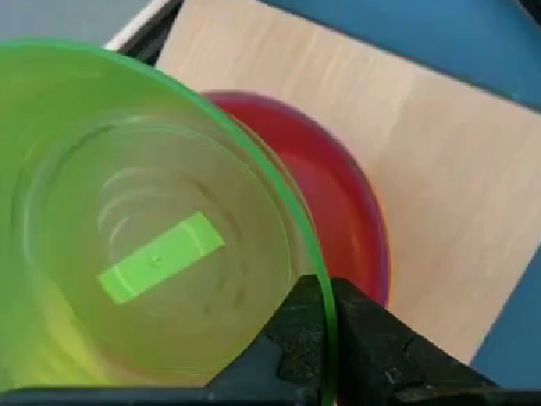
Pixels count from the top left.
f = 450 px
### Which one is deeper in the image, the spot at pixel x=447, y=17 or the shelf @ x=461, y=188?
spot at pixel x=447, y=17

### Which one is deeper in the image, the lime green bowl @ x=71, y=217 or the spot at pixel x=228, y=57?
spot at pixel x=228, y=57

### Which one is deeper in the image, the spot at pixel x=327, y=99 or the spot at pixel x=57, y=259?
spot at pixel x=327, y=99

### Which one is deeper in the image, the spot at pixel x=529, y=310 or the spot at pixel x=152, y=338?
spot at pixel x=529, y=310

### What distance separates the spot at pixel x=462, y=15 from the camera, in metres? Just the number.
0.23

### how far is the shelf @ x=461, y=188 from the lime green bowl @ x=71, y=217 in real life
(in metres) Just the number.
0.15

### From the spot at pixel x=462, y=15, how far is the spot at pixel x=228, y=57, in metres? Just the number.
0.12

